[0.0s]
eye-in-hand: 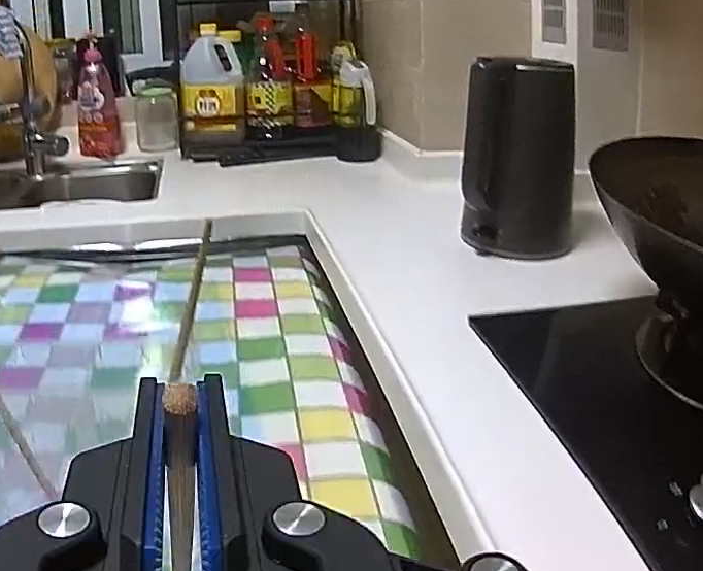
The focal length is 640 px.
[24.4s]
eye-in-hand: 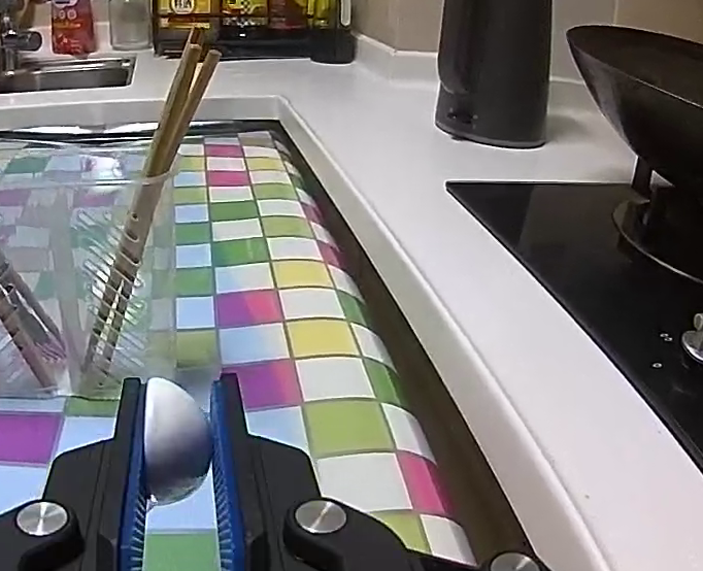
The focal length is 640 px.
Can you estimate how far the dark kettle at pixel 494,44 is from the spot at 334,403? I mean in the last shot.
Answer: My estimate is 0.528 metres.
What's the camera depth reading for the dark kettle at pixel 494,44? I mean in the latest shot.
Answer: It's about 0.733 metres away.
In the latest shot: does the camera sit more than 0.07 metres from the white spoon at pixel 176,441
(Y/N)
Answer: Y.
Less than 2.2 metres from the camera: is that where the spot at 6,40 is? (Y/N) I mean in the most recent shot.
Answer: Y.
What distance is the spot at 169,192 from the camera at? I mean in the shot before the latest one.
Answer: Around 1.055 metres.
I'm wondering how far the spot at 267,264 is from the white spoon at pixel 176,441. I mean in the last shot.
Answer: Just about 0.445 metres.
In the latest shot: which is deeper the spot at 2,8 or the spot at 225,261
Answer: I'd go with the spot at 2,8.
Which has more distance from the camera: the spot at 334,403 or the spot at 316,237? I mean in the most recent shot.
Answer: I think the spot at 316,237.
